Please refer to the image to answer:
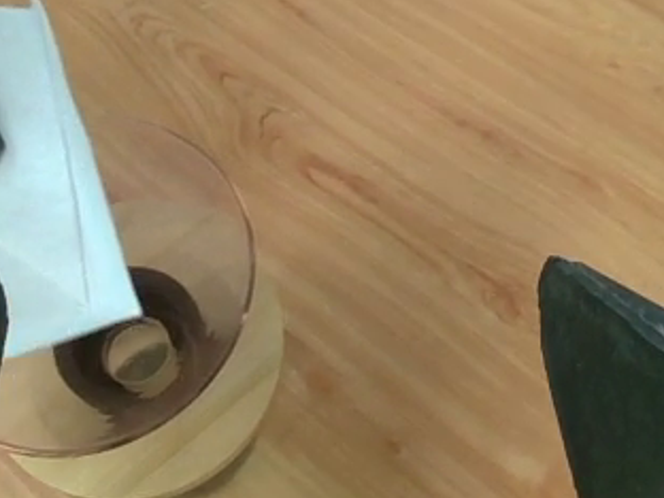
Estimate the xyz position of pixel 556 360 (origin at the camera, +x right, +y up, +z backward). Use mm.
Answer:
(34, -17, -143)

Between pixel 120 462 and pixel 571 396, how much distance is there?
0.776 feet

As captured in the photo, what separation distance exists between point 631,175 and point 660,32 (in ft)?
0.353

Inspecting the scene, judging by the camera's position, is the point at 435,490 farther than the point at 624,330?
Yes

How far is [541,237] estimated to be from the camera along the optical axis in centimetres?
52.6

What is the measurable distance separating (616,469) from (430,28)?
1.622ft

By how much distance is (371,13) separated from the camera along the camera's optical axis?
0.586m

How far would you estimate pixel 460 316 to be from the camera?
508 mm

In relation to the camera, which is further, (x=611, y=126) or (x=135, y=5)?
(x=135, y=5)

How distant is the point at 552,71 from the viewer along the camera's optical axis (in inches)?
22.43

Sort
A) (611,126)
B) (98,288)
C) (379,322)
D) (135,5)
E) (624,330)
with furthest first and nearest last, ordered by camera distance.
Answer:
(135,5) > (611,126) > (379,322) > (98,288) > (624,330)

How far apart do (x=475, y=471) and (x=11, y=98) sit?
32.2 centimetres

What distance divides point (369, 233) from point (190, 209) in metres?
0.174

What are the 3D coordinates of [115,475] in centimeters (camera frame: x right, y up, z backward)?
(-7.9, -8.1, -33.5)

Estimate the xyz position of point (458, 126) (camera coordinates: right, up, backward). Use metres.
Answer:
(0.076, 0.075, -0.554)

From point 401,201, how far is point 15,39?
1.063ft

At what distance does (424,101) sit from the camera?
56.1 cm

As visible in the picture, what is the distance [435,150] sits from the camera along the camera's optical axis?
1.798 ft

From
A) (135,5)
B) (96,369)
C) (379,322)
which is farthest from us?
(135,5)

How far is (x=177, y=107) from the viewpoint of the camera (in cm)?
56.0

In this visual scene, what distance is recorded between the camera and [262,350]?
0.352 meters

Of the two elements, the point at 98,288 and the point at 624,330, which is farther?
the point at 98,288

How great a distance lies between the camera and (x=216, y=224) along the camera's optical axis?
37.0 cm
